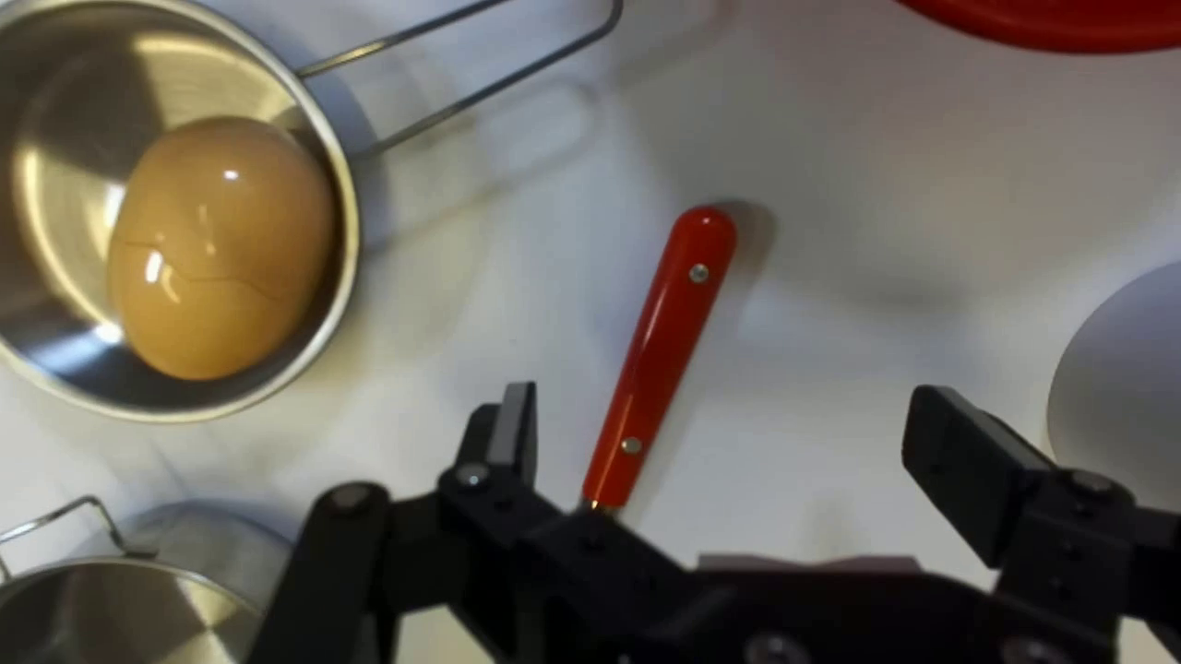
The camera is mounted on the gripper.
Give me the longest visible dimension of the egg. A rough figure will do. I'd guess 0.06 meters.
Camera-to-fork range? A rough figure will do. 0.19 meters from the camera.
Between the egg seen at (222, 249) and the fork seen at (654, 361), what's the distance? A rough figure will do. Around 0.11 meters, point to point.
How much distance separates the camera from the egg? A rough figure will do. The camera is 0.15 meters from the egg.
